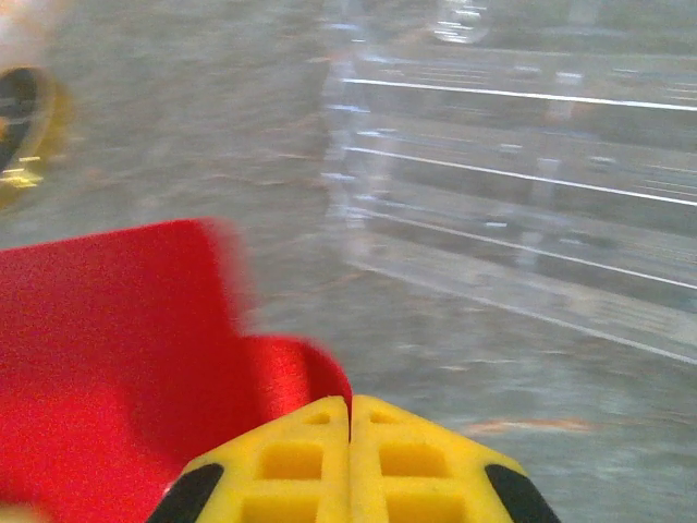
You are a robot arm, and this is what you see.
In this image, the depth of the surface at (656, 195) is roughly 8.1 inches.
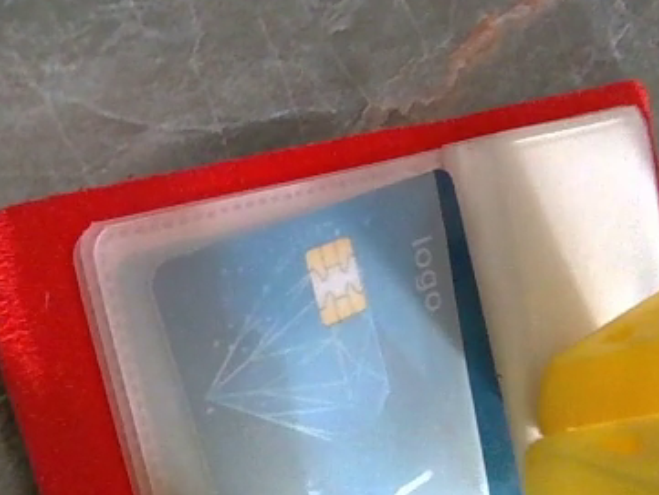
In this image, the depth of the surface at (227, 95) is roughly 4.2 inches.
